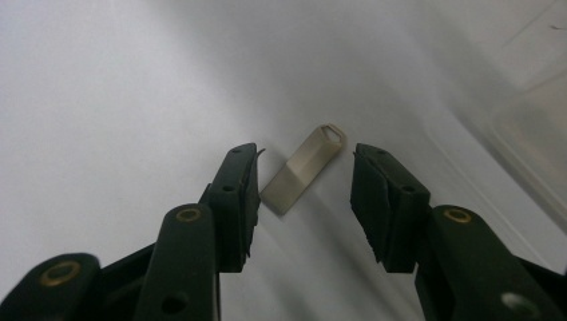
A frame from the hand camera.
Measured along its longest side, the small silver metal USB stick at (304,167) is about 4.1 cm.
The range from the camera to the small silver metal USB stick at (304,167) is 11.3 cm.
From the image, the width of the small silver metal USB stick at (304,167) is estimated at 1.2 cm.
